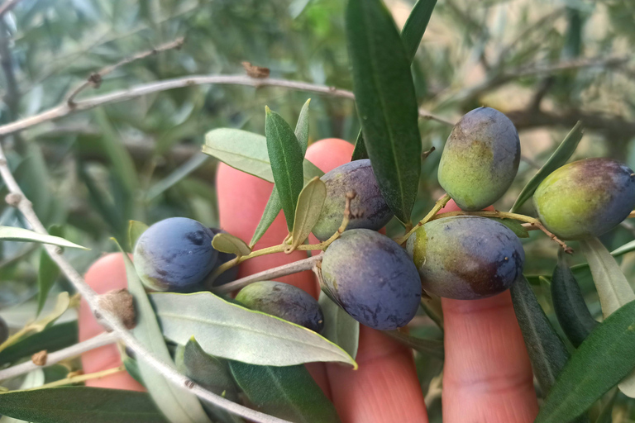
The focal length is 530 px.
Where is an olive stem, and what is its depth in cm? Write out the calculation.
Location: (269, 274)
Opposite edges: (212, 292), (321, 259)
Size in the image = √((321 − 212)² + (292 − 259)²) = 114 px
Actual size ≈ 2.4 cm
Depth = focal length × actual size / size in the image = 530 × 2.4 / 114 = 11.2 cm
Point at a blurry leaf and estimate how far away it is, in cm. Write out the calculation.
Location: (241, 332)
Opposite edges: (155, 307), (356, 365)
Size in the image = √((356 − 155)² + (365 − 307)²) = 209 px
Actual size ≈ 4.0 cm
Depth = focal length × actual size / size in the image = 530 × 4.0 / 209 = 10.1 cm
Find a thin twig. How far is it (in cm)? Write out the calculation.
Location: (110, 68)
Opposite edges: (66, 98), (182, 37)
Size in the image = √((182 − 66)² + (98 − 37)²) = 131 px
Actual size ≈ 3.2 cm
Depth = focal length × actual size / size in the image = 530 × 3.2 / 131 = 12.9 cm
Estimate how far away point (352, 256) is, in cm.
9.2
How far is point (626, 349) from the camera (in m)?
0.094
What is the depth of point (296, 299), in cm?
11.0
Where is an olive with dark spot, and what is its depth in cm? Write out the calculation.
Location: (466, 257)
Opposite edges: (408, 252), (523, 262)
Size in the image = √((523 − 408)² + (262 − 252)²) = 115 px
Actual size ≈ 2.1 cm
Depth = focal length × actual size / size in the image = 530 × 2.1 / 115 = 9.7 cm
